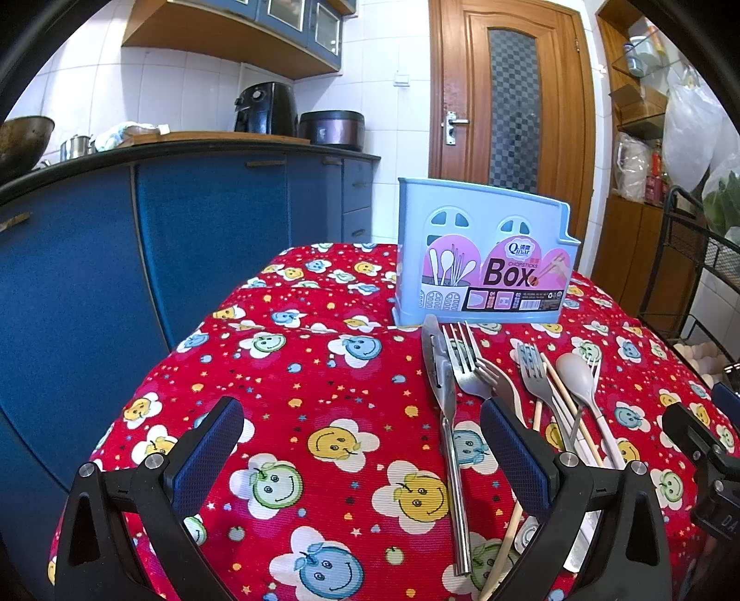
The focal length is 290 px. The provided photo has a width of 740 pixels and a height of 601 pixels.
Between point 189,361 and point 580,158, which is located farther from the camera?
point 580,158

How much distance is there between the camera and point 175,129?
71.5 centimetres

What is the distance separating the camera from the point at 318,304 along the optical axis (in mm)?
314

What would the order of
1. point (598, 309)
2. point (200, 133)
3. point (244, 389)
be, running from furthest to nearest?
point (200, 133), point (598, 309), point (244, 389)

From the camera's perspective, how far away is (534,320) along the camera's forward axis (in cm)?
26.1

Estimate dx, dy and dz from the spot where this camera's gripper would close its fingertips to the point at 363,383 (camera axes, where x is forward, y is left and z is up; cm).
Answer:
(6.5, 0.1, -1.1)

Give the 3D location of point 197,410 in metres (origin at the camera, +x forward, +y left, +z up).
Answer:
(0.158, 0.110, -0.062)

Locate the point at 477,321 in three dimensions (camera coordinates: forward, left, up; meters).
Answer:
(0.256, -0.106, -0.004)

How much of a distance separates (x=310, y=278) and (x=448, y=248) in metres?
0.220

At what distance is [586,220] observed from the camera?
42.27 inches

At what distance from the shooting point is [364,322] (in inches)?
11.38

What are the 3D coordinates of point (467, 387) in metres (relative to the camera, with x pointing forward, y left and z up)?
(0.188, -0.073, -0.049)

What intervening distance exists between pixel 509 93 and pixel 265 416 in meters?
1.578

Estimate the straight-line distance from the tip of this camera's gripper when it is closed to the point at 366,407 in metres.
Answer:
0.050

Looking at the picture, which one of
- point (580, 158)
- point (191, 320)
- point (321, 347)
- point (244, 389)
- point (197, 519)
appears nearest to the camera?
point (197, 519)

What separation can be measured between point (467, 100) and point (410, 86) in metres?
0.299

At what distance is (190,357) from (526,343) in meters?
0.293

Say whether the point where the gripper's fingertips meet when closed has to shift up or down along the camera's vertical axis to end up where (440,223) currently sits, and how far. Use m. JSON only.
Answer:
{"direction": "up", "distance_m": 0.111}

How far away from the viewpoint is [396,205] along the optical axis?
1428 millimetres

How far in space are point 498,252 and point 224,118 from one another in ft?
4.233

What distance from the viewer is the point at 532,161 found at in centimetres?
106.7

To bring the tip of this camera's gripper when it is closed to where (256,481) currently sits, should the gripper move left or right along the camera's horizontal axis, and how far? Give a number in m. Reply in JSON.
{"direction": "left", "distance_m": 0.055}

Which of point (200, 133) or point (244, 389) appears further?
point (200, 133)

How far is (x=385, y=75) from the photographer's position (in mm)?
1092

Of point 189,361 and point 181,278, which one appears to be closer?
point 189,361

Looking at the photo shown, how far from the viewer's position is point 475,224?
0.703 ft

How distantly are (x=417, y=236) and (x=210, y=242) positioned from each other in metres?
0.494
